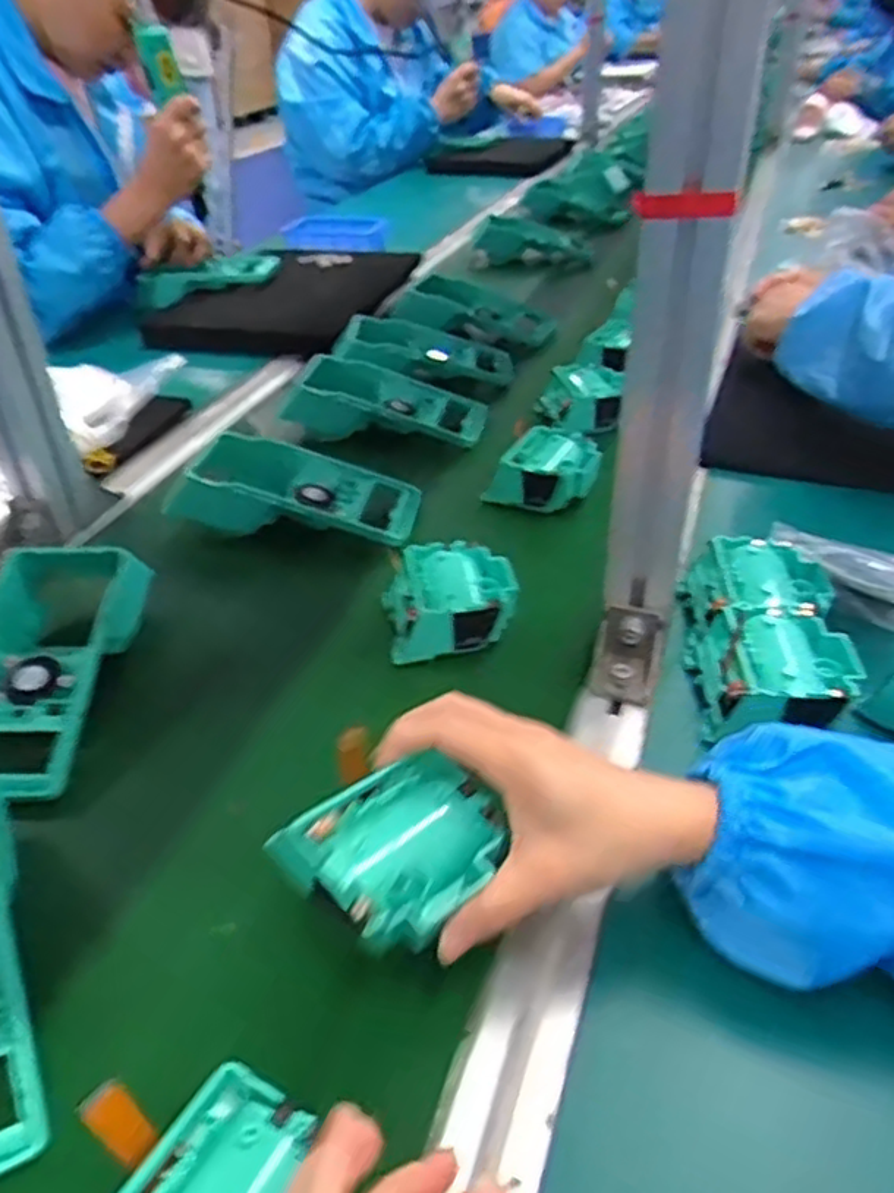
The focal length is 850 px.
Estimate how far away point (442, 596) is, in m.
0.527
